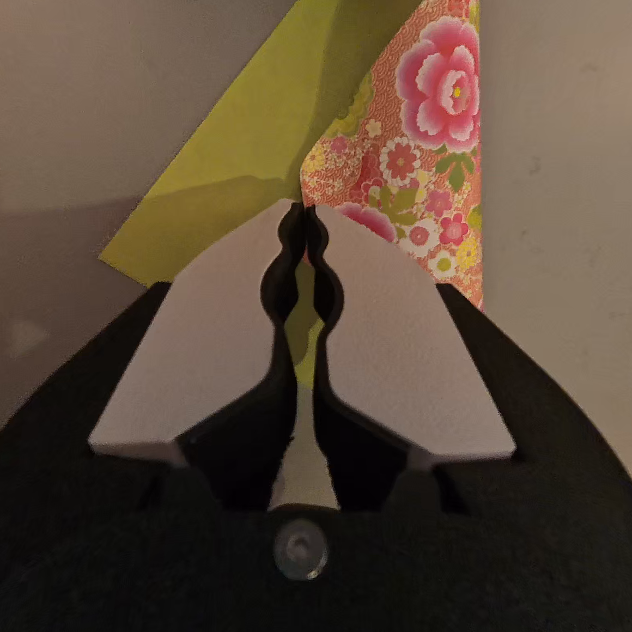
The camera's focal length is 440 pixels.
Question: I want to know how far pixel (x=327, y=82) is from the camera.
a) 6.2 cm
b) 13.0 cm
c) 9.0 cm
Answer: b) 13.0 cm

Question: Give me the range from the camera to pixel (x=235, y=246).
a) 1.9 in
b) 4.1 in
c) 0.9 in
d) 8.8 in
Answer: b) 4.1 in

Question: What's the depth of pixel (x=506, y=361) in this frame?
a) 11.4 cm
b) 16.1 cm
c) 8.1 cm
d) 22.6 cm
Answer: c) 8.1 cm

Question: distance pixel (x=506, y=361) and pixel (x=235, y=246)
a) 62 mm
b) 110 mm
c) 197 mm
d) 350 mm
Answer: a) 62 mm

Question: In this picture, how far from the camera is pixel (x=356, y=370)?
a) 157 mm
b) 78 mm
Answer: b) 78 mm

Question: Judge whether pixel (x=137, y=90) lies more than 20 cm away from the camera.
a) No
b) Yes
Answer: a) No

